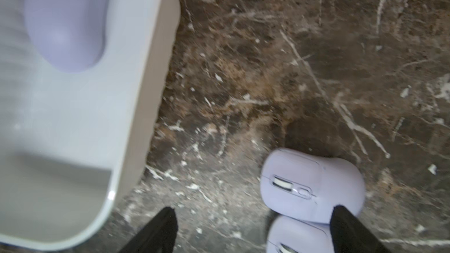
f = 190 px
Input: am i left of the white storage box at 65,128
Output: No
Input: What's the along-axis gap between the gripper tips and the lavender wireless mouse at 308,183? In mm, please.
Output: 66
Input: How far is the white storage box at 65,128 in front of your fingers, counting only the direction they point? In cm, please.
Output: 11.1
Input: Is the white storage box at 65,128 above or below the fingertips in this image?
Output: Above
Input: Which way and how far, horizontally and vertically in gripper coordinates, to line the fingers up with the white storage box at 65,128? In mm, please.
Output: left 203, then down 24
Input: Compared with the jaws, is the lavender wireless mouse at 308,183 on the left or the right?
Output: right
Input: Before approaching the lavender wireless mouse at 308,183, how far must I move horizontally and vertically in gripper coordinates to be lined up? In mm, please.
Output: right 48, then down 49
